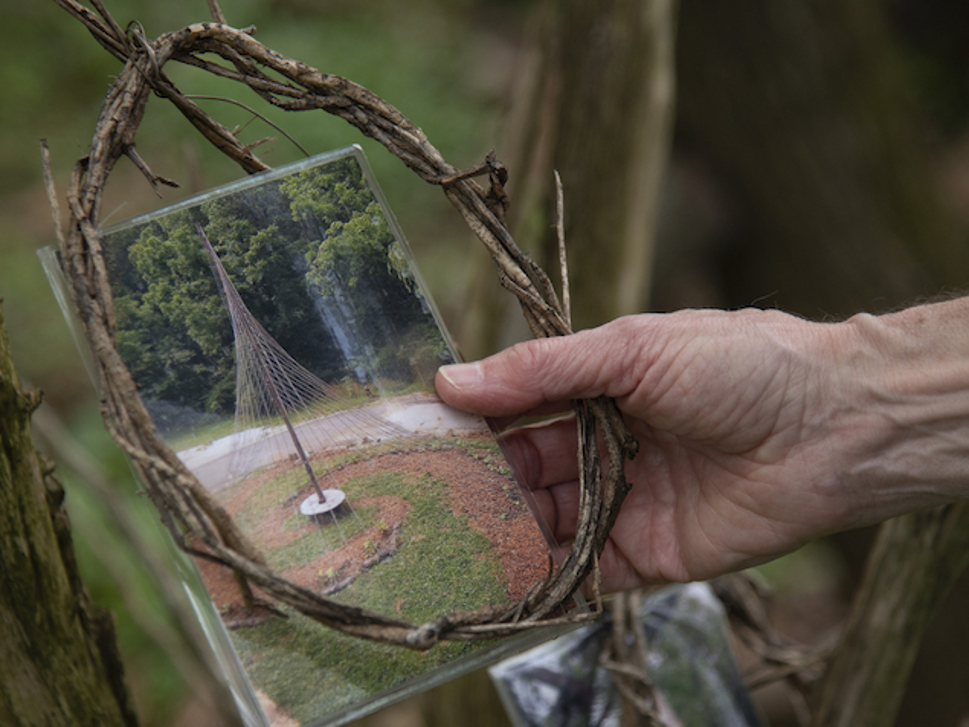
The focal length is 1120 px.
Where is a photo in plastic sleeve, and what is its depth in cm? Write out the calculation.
Pixel: (321, 436)
Endpoints: (234, 184), (408, 692)
Size in pixels = √((408 - 234)² + (692 - 184)²) = 537 px
Actual size ≈ 17.3 cm
Distance from the camera = focal length × actual size / size in pixels = 1120 × 17.3 / 537 = 36.1 cm
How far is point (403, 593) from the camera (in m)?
0.352
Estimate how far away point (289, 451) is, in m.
0.358
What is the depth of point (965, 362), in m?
0.429
